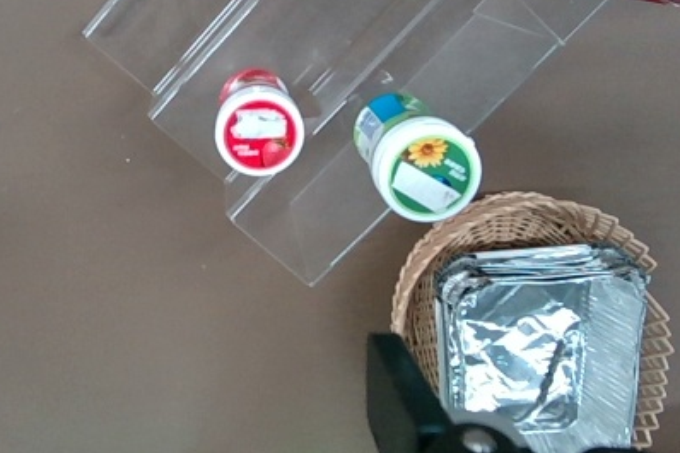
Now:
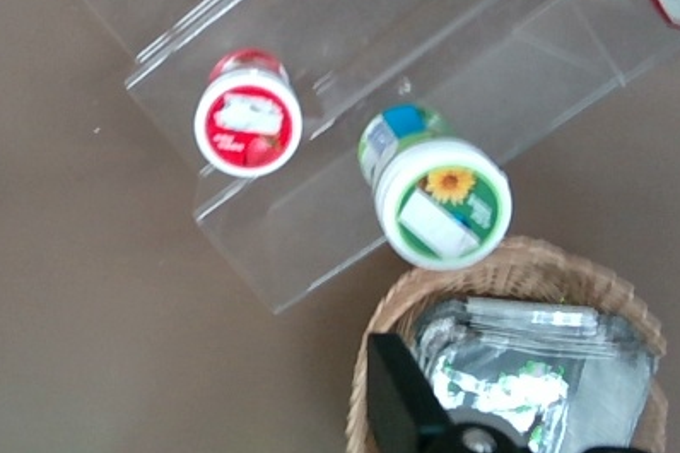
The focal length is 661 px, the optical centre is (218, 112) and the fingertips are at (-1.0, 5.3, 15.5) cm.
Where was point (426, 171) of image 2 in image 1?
[407, 144]
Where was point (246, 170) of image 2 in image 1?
[265, 170]
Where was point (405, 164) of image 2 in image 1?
[390, 142]
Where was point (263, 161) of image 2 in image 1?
[277, 160]
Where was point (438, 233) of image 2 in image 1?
[426, 192]
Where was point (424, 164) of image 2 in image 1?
[405, 139]
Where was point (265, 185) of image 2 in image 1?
[282, 180]
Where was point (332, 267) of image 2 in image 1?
[353, 239]
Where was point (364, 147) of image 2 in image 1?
[358, 134]
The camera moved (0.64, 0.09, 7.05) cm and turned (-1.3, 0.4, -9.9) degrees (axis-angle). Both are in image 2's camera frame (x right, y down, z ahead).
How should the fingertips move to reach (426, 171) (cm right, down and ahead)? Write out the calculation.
In image 1: (407, 144)
Lens distortion: small
Corrected for the turn = (407, 144) rotated by (1.3, -0.4, 9.9) degrees = (395, 161)
Disparity in x = 395 - 426 = -31 px
Pixels from centre = 395 - 218 = 177 px
Depth = (focal length · move right - pixels from centre · move ahead) / disparity = (661 · 0.64 - 177 · 7.05) / (-31) = (423.04 - 1247.85) / (-31) = -824.81 / (-31) = 26.6 cm
Right of the camera = (x - centre x) · depth / focal length = (426 - 218) · 26.6 / 661 = 8.4 cm
Down from the camera = (y - centre y) · depth / focal length = (171 - 112) · 26.6 / 661 = 2.4 cm
Offset = (right, down, depth) - fingertips = (8.4, 2.4, 26.6) - (-1.0, 5.3, 15.5) = (9.4, -2.9, 11.1) cm
If I closed now, would that point be between the fingertips? no
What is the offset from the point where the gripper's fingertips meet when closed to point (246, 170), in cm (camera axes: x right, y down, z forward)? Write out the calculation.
In image 1: (265, 170)
Lens distortion: small
Corrected for the turn = (265, 170) rotated by (1.3, -0.4, 9.9) degrees = (251, 162)
Disparity in y = 162 - 170 = -8 px, too small to triangulate
Depth ≈ 34.2 cm
Right of the camera = (x - centre x) · depth / focal length = (246 - 218) · 34.2 / 661 = 1.4 cm
Down from the camera = (y - centre y) · depth / focal length = (170 - 112) · 34.2 / 661 = 3.0 cm
Offset = (right, down, depth) - fingertips = (1.4, 3.0, 34.2) - (-1.0, 5.3, 15.5) = (2.4, -2.3, 18.7) cm
If I closed now, would that point be between the fingertips? no
